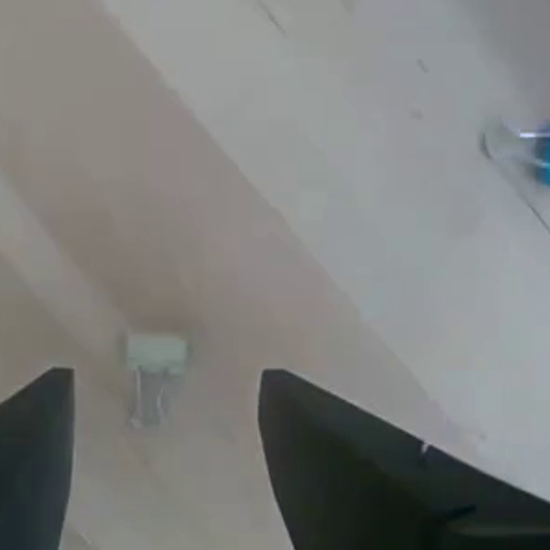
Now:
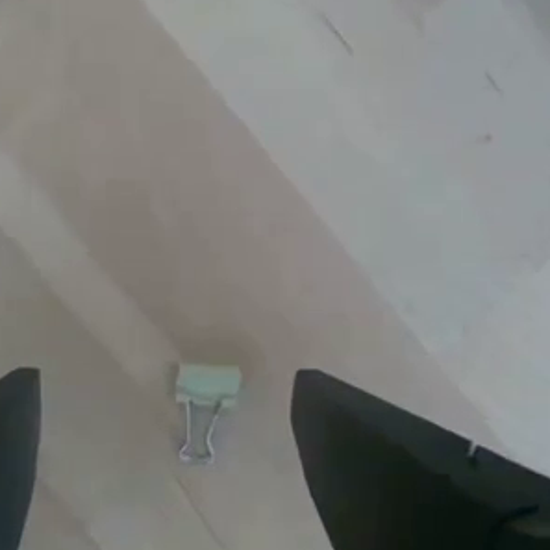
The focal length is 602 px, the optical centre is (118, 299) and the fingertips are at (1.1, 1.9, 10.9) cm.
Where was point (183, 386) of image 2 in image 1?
[134, 356]
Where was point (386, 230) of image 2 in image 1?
[323, 206]
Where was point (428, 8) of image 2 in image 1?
out of view
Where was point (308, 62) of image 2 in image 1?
[248, 47]
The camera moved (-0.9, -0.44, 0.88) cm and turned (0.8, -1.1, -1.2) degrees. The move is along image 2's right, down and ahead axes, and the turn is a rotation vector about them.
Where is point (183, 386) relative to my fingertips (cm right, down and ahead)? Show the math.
In image 1: (134, 356)
Lens distortion: small
With the camera's turn undone = (134, 356) rotated by (-0.8, 1.1, 1.2) degrees = (144, 365)
Disparity in x = 144 - 183 = -39 px
Pixels from centre = 144 - 118 = 26 px
Depth = (focal length * move right - pixels from centre * move ahead) / disparity = (602 * (-0.9) - 26 * 0.88) / (-39) = (-541.8 - 22.88) / (-39) = -564.68 / (-39) = 14.5 cm
Right of the camera = (x - centre x) * depth / focal length = (183 - 118) * 14.5 / 602 = 1.6 cm
Down from the camera = (y - centre y) * depth / focal length = (386 - 299) * 14.5 / 602 = 2.1 cm
From the fingertips = (right, down, depth) - fingertips = (1.6, 2.1, 14.5) - (1.1, 1.9, 10.9) = (0.5, 0.2, 3.6) cm
Would the fingertips close on that exact spot? no
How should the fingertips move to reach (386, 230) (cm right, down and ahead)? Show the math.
In image 1: (323, 206)
Lens distortion: small
With the camera's turn undone = (323, 206) rotated by (-0.8, 1.1, 1.2) degrees = (337, 218)
Disparity in x = 337 - 386 = -49 px
Pixels from centre = 337 - 118 = 219 px
Depth = (focal length * move right - pixels from centre * move ahead) / disparity = (602 * (-0.9) - 219 * 0.88) / (-49) = (-541.8 - 192.72) / (-49) = -734.52 / (-49) = 15.0 cm
Right of the camera = (x - centre x) * depth / focal length = (386 - 118) * 15.0 / 602 = 6.7 cm
Down from the camera = (y - centre y) * depth / focal length = (230 - 299) * 15.0 / 602 = -1.7 cm
From the fingertips = (right, down, depth) - fingertips = (6.7, -1.7, 15.0) - (1.1, 1.9, 10.9) = (5.6, -3.6, 4.1) cm
Would the fingertips close on that exact spot? no
